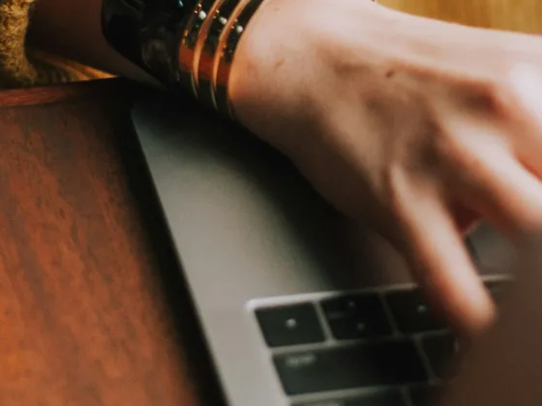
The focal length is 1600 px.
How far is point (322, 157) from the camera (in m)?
0.482
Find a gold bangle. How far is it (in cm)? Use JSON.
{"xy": [240, 2], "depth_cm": 50.9}
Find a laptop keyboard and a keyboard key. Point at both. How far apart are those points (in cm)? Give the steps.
Laptop keyboard: pixel (360, 392), depth: about 41.8 cm
Keyboard key: pixel (349, 367), depth: about 42.5 cm
Gap across the image: about 0.6 cm
Depth gap = 42.5 - 41.8 = 0.7 cm
Total distance = sqrt(gap across the image^2 + depth gap^2) = sqrt(0.6^2 + 0.7^2) = 0.9 cm
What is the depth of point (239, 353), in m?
0.425
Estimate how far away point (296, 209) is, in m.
0.478
